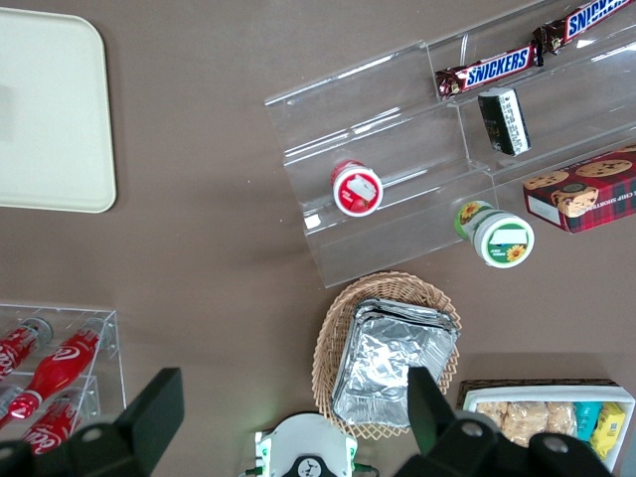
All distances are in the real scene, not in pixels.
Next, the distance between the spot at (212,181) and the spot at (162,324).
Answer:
Straight line: 0.256 m.
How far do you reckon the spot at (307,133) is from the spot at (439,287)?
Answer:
Roughly 0.326 m.
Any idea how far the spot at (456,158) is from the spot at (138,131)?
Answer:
approx 0.457 m
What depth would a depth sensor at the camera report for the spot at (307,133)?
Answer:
I'd say 0.561 m.
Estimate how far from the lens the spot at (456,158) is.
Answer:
0.587 m.
